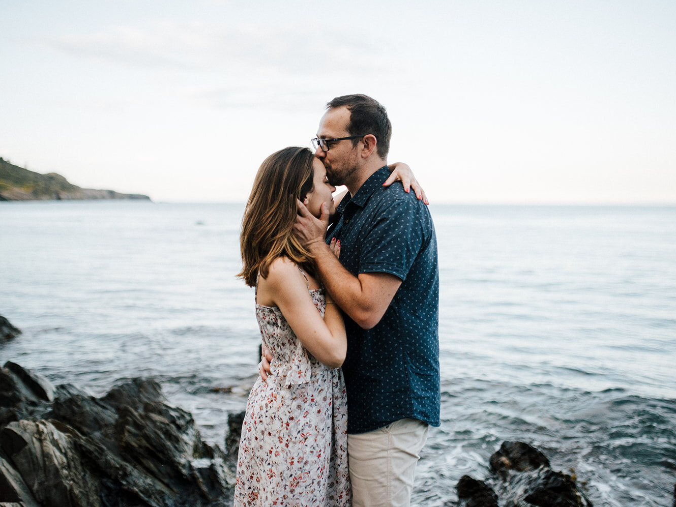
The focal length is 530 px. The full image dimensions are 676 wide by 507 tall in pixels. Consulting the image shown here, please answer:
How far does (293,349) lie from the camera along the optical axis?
287cm

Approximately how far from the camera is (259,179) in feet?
9.52

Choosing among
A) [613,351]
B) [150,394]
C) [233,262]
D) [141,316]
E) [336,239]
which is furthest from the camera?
[233,262]

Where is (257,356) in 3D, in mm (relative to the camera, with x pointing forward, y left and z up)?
(11790, 1790, -2281)

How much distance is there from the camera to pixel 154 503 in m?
5.05

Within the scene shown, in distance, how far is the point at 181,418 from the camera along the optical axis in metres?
6.13

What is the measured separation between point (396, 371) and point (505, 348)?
11.0 metres

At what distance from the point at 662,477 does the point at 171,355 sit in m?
9.33

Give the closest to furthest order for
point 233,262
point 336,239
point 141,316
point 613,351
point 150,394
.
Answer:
point 336,239
point 150,394
point 613,351
point 141,316
point 233,262

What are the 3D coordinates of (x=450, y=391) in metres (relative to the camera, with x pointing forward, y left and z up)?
(9.63, -2.02, -2.49)

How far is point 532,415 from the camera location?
8501 mm

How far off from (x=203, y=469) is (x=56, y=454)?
1.55 m

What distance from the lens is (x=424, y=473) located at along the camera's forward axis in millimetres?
6502

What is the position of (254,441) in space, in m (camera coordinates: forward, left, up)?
(2.92, 0.46, -1.03)

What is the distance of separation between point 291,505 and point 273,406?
0.52 m

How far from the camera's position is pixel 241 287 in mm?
23458

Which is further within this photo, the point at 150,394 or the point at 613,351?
the point at 613,351

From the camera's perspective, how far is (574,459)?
6.91m

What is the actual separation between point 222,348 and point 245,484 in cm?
987

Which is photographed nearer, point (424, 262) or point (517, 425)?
point (424, 262)

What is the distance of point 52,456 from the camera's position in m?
4.59

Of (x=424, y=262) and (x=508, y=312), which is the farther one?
(x=508, y=312)

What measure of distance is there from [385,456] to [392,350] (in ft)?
1.92
